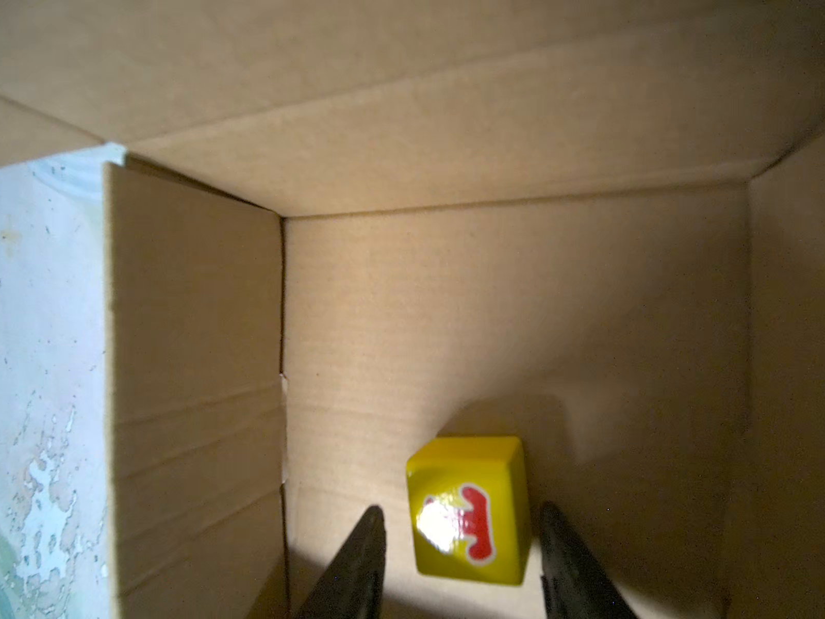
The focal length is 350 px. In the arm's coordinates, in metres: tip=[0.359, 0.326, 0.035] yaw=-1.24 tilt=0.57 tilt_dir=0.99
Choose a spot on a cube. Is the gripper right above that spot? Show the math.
Cube: pixel (466, 475)
Going straight down, the gripper lands at: (452, 523)
Error right in the picture ≈ 0.005 m
Error up in the picture ≈ 0.014 m
Picture right, in the arm's axes = (cos(yaw), sin(yaw)) = (cos(-1.24), sin(-1.24)) = (0.325, -0.946)
Picture up, in the arm's axes = (-sin(yaw), cos(yaw)) = (0.946, 0.325)
Move = error right × picture right + error up × picture up = 0.005 × (0.325, -0.946) + 0.014 × (0.946, 0.325) = (0.015, 0.000) m
New position = tip + move = (0.359, 0.326) + (0.015, 0.000) = (0.374, 0.326) m
Distance to move = √(0.015² + 0.000²) = 0.015 m
Lined up (within 0.02 m)? 0.015 < 0.02, so yes
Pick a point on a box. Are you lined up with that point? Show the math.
Box: pixel (580, 226)
Going straight down, the gripper lands at: (452, 523)
Error right in the picture ≈ 0.032 m
Error up in the picture ≈ 0.076 m
Picture right, in the arm's axes = (cos(yaw), sin(yaw)) = (cos(-1.24), sin(-1.24)) = (0.325, -0.946)
Picture up, in the arm's axes = (-sin(yaw), cos(yaw)) = (0.946, 0.325)
Move = error right × picture right + error up × picture up = 0.032 × (0.325, -0.946) + 0.076 × (0.946, 0.325) = (0.082, -0.006) m
New position = tip + move = (0.359, 0.326) + (0.082, -0.006) = (0.441, 0.320) m
Distance to move = √(0.082² + (-0.006)²) = 0.082 m
Lined up (within 0.02 m)? 0.082 ≥ 0.02, so no
